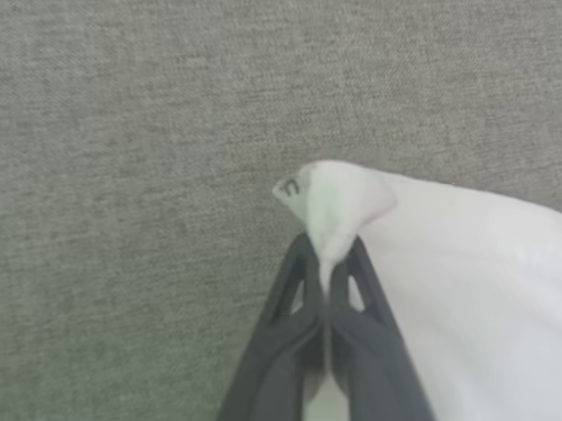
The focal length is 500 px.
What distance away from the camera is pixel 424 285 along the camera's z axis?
0.137m

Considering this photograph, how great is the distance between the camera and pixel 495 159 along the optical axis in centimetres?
14.9

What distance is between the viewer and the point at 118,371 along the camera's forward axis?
13.1cm

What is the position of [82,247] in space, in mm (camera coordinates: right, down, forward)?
(-49, 9, 134)

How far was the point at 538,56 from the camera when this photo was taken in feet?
0.516

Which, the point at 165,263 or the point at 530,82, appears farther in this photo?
the point at 530,82

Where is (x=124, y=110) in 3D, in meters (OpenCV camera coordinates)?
(-0.041, -0.027, 0.140)

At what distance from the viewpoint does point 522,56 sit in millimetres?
157

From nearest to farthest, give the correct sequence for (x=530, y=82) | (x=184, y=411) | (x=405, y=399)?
1. (x=405, y=399)
2. (x=184, y=411)
3. (x=530, y=82)

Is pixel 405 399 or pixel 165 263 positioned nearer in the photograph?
pixel 405 399

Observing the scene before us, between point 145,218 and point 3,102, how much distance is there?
47 millimetres

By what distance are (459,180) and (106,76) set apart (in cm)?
10.4

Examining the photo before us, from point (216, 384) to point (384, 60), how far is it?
0.104 m

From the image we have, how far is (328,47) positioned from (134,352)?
0.100 m

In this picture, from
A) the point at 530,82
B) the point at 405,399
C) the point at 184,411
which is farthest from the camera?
the point at 530,82

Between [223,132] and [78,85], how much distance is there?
0.039 m

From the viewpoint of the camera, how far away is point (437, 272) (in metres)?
0.138

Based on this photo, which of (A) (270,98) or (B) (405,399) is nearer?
(B) (405,399)

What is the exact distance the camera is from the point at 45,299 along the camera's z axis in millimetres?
131

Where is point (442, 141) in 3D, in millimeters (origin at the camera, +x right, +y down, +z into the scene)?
(49, -21, 148)

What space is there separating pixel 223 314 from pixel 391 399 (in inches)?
2.97

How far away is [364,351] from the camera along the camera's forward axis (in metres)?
0.073

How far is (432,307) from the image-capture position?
13.7 cm
